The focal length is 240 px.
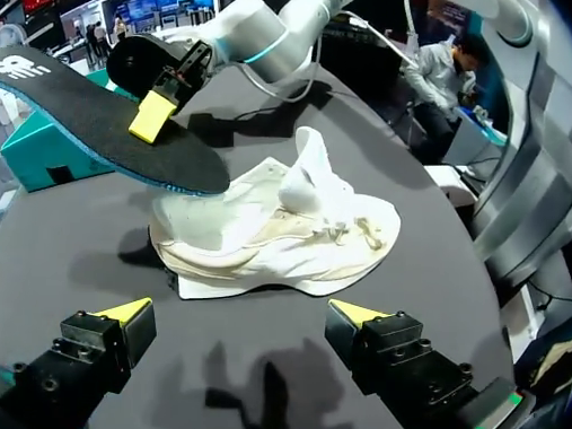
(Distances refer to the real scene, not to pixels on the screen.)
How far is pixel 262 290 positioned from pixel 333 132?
371 mm

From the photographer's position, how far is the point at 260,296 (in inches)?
10.06

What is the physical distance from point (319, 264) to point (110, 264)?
26.8 centimetres

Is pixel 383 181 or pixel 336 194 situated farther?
pixel 383 181

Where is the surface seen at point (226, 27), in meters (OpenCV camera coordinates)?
(-0.071, -0.261, 0.249)

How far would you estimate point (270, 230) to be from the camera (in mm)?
192

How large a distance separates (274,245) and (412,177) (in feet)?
1.162

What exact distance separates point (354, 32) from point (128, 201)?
2.676 m

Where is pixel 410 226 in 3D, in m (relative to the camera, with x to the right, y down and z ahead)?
(0.197, 0.018, 0.341)

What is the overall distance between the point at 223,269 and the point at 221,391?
129 mm

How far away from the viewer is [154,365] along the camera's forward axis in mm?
187

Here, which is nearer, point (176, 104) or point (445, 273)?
point (176, 104)

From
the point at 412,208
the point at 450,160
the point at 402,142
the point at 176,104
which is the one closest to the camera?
the point at 176,104

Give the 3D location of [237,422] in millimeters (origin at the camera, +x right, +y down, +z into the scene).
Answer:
(-38, 203, 163)

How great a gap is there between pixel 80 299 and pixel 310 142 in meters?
0.329

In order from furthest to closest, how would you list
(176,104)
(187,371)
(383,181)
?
(383,181), (187,371), (176,104)

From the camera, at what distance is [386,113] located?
2.050 m

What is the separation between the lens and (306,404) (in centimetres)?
18.3

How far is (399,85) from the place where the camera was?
237.2 cm

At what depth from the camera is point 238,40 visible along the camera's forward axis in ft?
0.874

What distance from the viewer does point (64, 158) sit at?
0.967 feet

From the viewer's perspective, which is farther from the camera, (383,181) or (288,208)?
(383,181)

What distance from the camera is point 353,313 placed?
9.4cm
